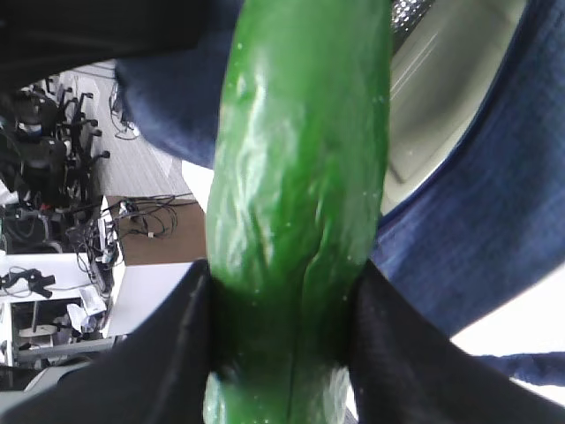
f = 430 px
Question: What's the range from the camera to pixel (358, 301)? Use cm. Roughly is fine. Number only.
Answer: 10

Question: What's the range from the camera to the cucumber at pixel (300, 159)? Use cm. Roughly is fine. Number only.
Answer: 9

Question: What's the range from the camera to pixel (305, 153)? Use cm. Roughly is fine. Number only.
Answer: 9

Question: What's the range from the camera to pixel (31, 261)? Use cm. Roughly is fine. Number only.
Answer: 149

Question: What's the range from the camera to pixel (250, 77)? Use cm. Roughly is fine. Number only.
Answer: 9

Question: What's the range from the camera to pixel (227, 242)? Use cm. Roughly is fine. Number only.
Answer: 10

